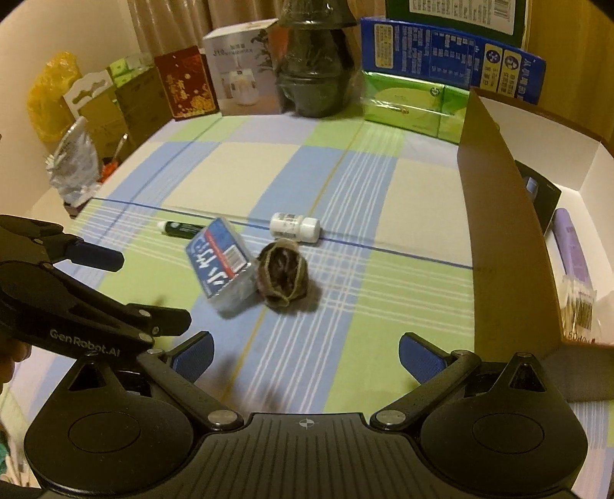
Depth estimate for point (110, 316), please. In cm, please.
11.1
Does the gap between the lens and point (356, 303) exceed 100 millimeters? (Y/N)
Y
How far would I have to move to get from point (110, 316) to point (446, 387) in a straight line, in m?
0.138
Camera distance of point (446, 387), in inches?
2.7
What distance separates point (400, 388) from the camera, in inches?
7.9
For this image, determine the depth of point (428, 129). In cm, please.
39.9
